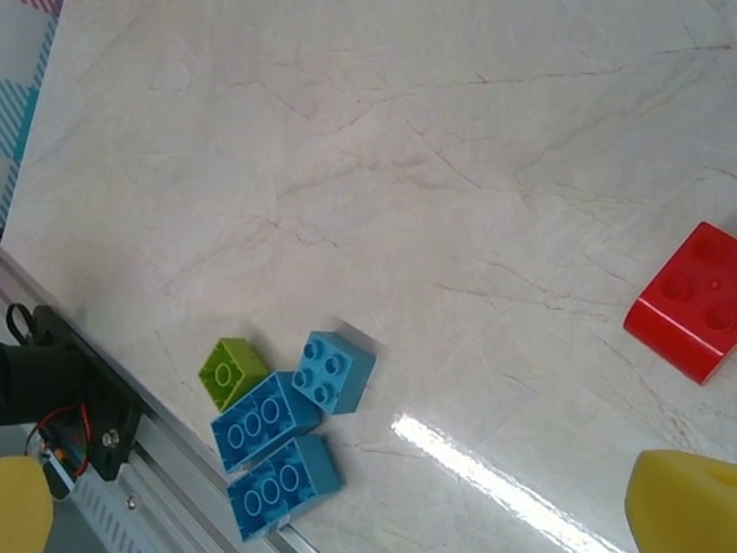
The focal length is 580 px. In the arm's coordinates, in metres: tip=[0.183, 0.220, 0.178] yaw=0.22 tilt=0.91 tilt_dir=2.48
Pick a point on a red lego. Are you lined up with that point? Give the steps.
Red lego: at (716, 288)
Going straight down, the gripper lands at: (617, 422)
Error right in the picture: about 0.040 m
Error up in the picture: about 0.044 m
Picture right, in the arm's axes = (cos(yaw), sin(yaw)) = (cos(0.22), sin(0.22)) = (0.976, 0.218)
Picture up, in the arm's axes = (-sin(yaw), cos(yaw)) = (-0.218, 0.976)
Move = error right * picture right + error up * picture up = 0.040 * (0.976, 0.218) + 0.044 * (-0.218, 0.976) = (0.029, 0.052) m
Goal = tip + move = (0.183, 0.220) + (0.029, 0.052) = (0.212, 0.272) m
Distance to move = sqrt(0.029^2 + 0.052^2) = 0.060 m
Lined up (within 0.02 m)? 0.060 >= 0.02, so no
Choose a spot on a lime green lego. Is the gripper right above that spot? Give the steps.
Lime green lego: at (233, 369)
Going straight down, the gripper lands at: (617, 422)
Error right in the picture: about -0.201 m
Error up in the picture: about 0.023 m
Picture right, in the arm's axes = (cos(yaw), sin(yaw)) = (cos(0.22), sin(0.22)) = (0.976, 0.218)
Picture up, in the arm's axes = (-sin(yaw), cos(yaw)) = (-0.218, 0.976)
Move = error right * picture right + error up * picture up = -0.201 * (0.976, 0.218) + 0.023 * (-0.218, 0.976) = (-0.201, -0.021) m
Goal = tip + move = (0.183, 0.220) + (-0.201, -0.021) = (-0.018, 0.199) m
Distance to move = sqrt((-0.201)^2 + (-0.021)^2) = 0.202 m
Lined up (within 0.02 m)? 0.202 >= 0.02, so no
